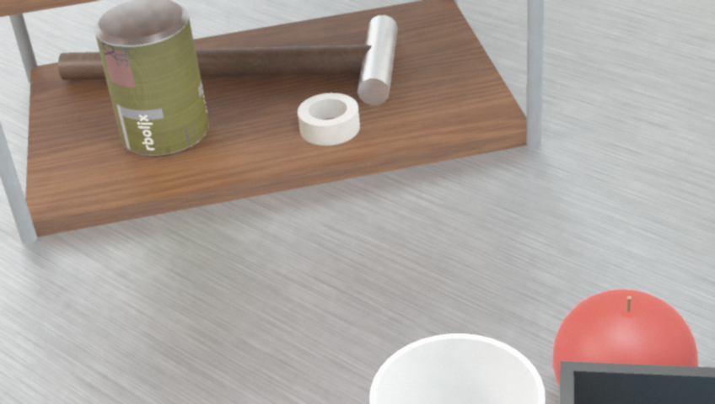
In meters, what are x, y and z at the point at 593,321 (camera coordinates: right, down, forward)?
(0.135, 0.069, 0.663)

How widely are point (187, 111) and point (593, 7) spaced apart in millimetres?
426

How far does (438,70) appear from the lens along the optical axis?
3.335 feet

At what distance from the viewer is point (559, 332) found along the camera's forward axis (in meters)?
0.68

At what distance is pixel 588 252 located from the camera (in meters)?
0.83

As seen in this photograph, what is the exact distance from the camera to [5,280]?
853mm

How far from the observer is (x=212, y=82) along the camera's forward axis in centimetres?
103.1

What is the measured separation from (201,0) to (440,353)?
0.67m

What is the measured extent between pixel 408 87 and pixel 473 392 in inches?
16.08

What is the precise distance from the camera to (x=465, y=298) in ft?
2.62

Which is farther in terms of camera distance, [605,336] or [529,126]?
[529,126]

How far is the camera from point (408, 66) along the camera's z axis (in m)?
1.02

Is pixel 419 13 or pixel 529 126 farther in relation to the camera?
pixel 419 13

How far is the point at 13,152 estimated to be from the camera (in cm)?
99.1

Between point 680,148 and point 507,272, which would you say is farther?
point 680,148

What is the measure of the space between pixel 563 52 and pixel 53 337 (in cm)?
52.4

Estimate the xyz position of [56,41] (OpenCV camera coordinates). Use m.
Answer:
(-0.299, -0.160, 1.147)
